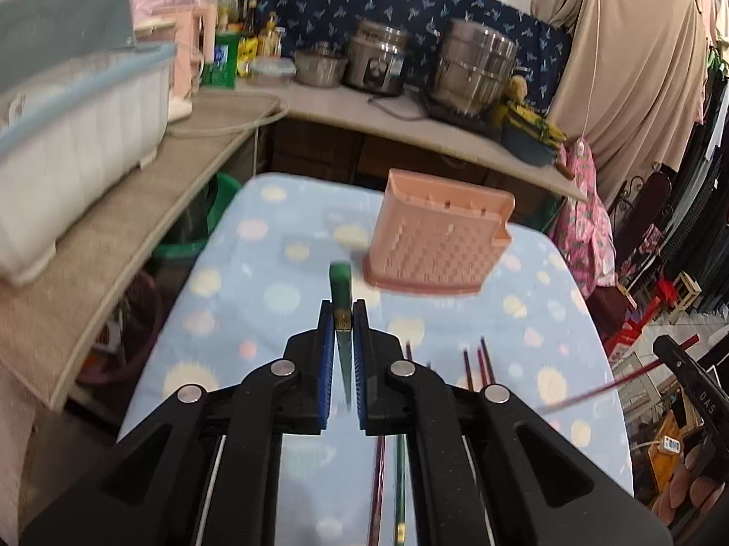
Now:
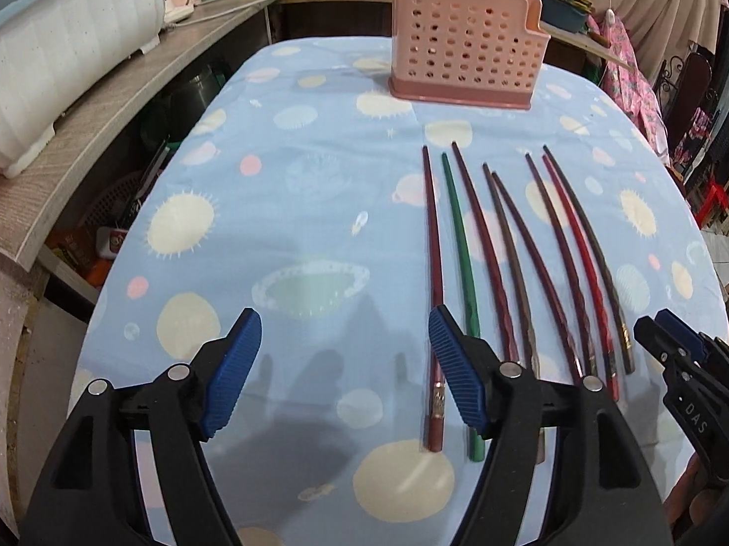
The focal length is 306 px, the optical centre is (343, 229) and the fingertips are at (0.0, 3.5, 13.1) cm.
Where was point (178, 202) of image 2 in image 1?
[187, 371]
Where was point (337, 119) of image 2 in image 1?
[316, 307]
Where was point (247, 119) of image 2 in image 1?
[240, 289]
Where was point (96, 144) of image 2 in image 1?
[108, 305]
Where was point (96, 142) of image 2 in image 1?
[108, 303]
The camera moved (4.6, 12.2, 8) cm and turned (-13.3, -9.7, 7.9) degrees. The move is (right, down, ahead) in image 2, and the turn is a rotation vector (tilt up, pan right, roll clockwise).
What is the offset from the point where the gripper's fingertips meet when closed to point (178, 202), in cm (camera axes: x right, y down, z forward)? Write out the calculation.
In image 1: (187, 371)
Lens distortion: too large to triangulate
Estimated depth ~ 23.8 cm
Right of the camera ~ -14.3 cm
Down from the camera ~ -2.3 cm
From the fingertips = (right, down, depth) - fingertips = (-14.3, -2.3, 23.8) - (0.0, 3.5, 13.1) = (-14.3, -5.8, 10.7) cm
Between the fingers? no
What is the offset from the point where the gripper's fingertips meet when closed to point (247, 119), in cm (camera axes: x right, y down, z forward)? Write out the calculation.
In image 1: (240, 289)
Lens distortion: too large to triangulate
Estimated depth ~ 30.7 cm
Right of the camera ~ -10.5 cm
Down from the camera ~ -12.0 cm
From the fingertips = (right, down, depth) - fingertips = (-10.5, -12.0, 30.7) - (0.0, 3.5, 13.1) = (-10.5, -15.5, 17.6) cm
Between the fingers? no
